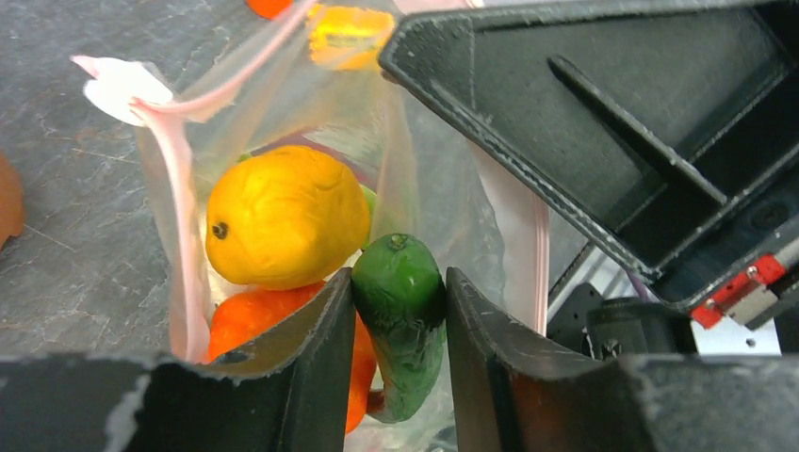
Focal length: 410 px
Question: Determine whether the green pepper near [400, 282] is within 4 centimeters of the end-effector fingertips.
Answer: yes

